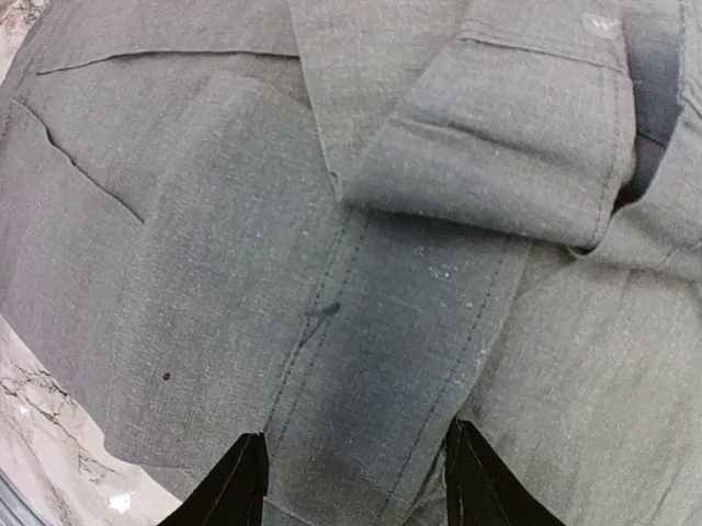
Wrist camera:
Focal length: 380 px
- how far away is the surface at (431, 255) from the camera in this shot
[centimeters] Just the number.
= 9.9
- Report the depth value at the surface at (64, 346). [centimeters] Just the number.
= 13.4
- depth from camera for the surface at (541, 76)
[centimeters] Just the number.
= 7.4
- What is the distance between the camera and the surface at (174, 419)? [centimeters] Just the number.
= 11.1
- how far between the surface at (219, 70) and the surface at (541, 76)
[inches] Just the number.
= 4.3
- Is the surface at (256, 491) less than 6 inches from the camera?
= Yes.
